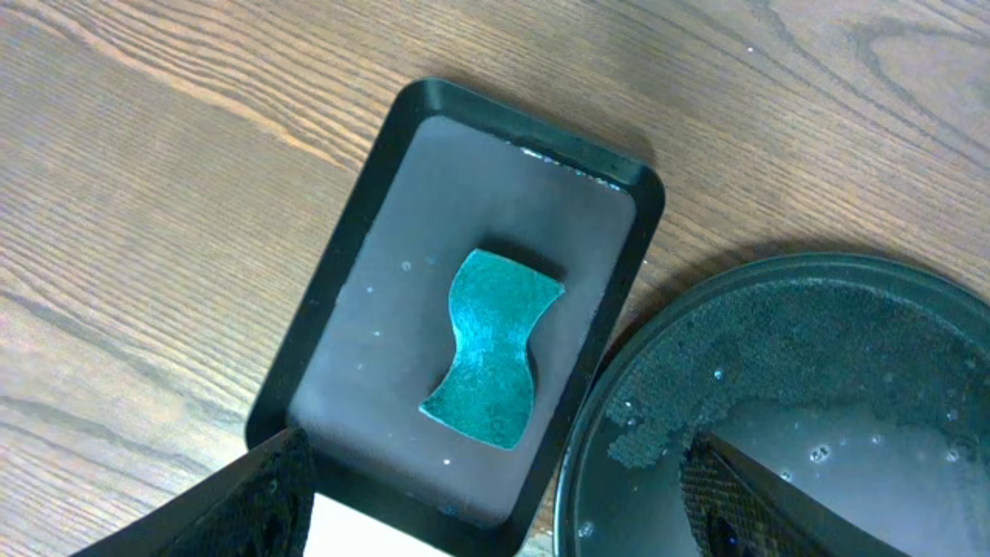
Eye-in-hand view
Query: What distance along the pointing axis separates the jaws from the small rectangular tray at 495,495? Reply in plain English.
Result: 172 millimeters from the fingertips.
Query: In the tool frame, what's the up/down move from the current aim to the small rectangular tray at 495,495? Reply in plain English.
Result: I'd say 211 millimeters down.
